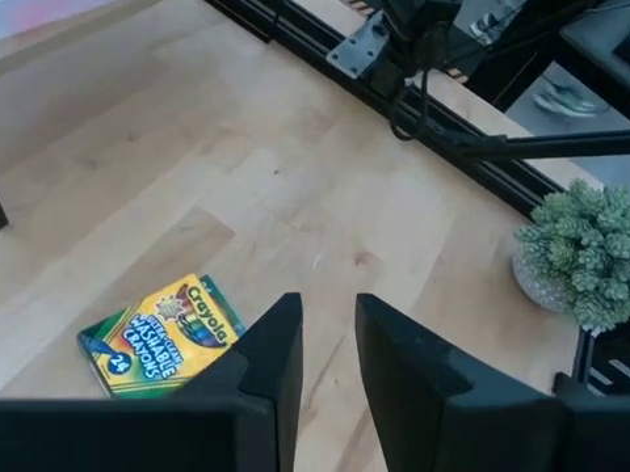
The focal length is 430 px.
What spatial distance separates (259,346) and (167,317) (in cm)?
27.0

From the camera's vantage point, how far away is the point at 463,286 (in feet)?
1.557

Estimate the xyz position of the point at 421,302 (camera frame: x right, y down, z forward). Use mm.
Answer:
(110, 69, 444)

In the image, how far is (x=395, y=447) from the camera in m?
0.079

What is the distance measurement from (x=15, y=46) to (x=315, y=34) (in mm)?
428

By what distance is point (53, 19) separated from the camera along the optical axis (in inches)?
10.22

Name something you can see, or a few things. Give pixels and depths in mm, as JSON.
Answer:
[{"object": "crayon box", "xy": [160, 333], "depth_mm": 311}]

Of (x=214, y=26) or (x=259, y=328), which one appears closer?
(x=259, y=328)

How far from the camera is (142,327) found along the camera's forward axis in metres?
0.309

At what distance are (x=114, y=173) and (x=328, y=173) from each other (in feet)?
0.746

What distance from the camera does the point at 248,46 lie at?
21.87 inches

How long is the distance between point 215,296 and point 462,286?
0.889ft

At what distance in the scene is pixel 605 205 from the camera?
0.421 meters

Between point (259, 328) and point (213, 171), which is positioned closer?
point (259, 328)

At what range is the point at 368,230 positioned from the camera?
468 millimetres

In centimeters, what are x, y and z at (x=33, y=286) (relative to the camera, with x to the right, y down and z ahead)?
(-22.1, 4.0, 32.0)

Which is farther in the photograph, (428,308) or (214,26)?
(214,26)

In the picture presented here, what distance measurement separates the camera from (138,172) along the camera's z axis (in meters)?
0.404
